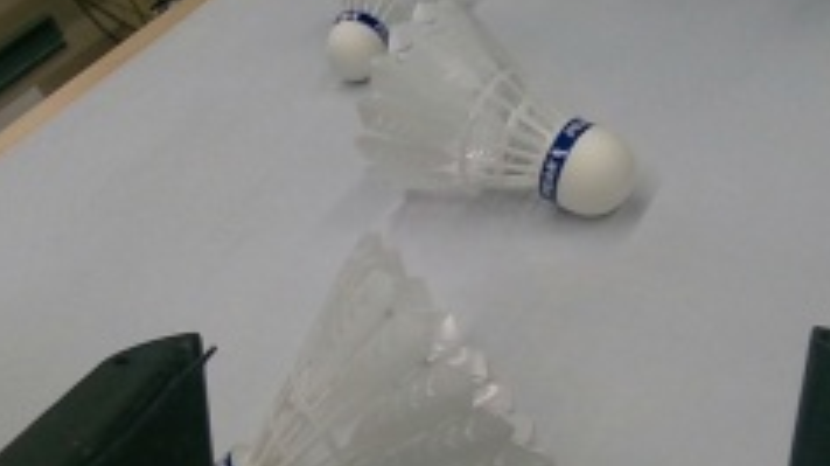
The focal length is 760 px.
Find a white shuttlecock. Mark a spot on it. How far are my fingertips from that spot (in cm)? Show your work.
Where the fingertips would meet: pixel (489, 379), depth: about 11.4 cm
White shuttlecock: pixel (467, 134), depth: about 22.9 cm
Forward = object depth - fingertip depth = 22.9 - 11.4 = 11.5 cm
Right of the fingertips: about 0.3 cm
Down from the fingertips: about -6.6 cm
Total distance = sqrt(forward^2 + right^2 + down^2) = sqrt(11.5^2 + 0.3^2 + (-6.6)^2) = 13.3 cm
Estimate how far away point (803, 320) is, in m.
0.183
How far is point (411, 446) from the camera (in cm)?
15.2
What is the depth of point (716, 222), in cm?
21.5
